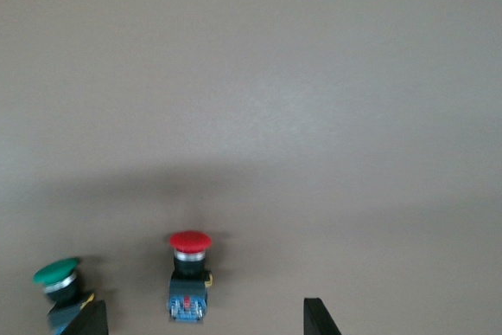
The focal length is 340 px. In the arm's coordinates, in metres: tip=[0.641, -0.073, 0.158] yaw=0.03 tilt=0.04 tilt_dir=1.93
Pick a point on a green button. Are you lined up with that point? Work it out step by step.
Green button: pixel (54, 273)
Spot straight below the gripper: (216, 231)
Error right in the image ≈ -0.148 m
Error up in the image ≈ -0.032 m
Image right, in the arm's axes = (cos(yaw), sin(yaw)) = (cos(0.03), sin(0.03)) = (1.000, 0.030)
Image up, in the arm's axes = (-sin(yaw), cos(yaw)) = (-0.030, 1.000)
Move = error right * image right + error up * image up = -0.148 * (1.000, 0.030) + (-0.032) * (-0.030, 1.000) = (-0.147, -0.036) m
Goal = tip + move = (0.641, -0.073) + (-0.147, -0.036) = (0.494, -0.109) m
Distance to move = sqrt((-0.147)^2 + (-0.036)^2) = 0.151 m
Lined up (within 0.02 m)? 0.151 >= 0.02, so no
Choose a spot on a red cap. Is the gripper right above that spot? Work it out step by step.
Red cap: pixel (187, 241)
Spot straight below the gripper: (216, 231)
Error right in the image ≈ -0.026 m
Error up in the image ≈ -0.005 m
Image right, in the arm's axes = (cos(yaw), sin(yaw)) = (cos(0.03), sin(0.03)) = (1.000, 0.030)
Image up, in the arm's axes = (-sin(yaw), cos(yaw)) = (-0.030, 1.000)
Move = error right * image right + error up * image up = -0.026 * (1.000, 0.030) + (-0.005) * (-0.030, 1.000) = (-0.026, -0.006) m
Goal = tip + move = (0.641, -0.073) + (-0.026, -0.006) = (0.615, -0.079) m
Distance to move = sqrt((-0.026)^2 + (-0.006)^2) = 0.027 m
Lined up (within 0.02 m)? 0.027 >= 0.02, so no
